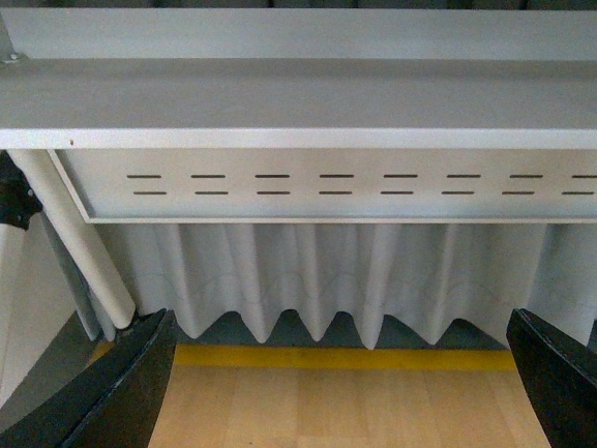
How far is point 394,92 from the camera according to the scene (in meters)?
0.438

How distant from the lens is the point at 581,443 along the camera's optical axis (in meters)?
0.076

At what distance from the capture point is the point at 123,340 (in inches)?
3.28

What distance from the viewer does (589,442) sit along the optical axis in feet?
0.244

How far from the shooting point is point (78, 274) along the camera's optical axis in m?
0.709

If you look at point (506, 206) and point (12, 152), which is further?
point (506, 206)

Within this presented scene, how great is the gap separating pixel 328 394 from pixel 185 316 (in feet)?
0.974

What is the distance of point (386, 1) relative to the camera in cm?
53.6

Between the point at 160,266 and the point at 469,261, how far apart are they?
545mm

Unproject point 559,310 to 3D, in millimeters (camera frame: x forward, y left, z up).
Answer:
(713, -454, -151)

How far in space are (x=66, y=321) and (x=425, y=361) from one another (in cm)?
67.1

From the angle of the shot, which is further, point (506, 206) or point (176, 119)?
point (506, 206)

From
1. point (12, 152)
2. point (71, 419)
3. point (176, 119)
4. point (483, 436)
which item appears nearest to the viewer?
point (71, 419)

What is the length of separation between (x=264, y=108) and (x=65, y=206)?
33.5 cm

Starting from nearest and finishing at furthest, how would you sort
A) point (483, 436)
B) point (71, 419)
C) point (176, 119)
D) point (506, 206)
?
point (71, 419) < point (176, 119) < point (506, 206) < point (483, 436)

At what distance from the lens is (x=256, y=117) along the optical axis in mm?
385

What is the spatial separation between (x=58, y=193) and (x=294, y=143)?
366 millimetres

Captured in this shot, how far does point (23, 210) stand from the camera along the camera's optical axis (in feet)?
1.720

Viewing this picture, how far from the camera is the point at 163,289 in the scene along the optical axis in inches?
29.71

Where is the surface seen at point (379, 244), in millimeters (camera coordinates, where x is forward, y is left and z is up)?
(642, -125, -32)

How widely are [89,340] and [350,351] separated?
1.644ft

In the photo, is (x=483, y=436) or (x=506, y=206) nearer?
(x=506, y=206)

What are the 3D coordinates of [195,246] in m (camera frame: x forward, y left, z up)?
(0.710, 0.178, -0.039)
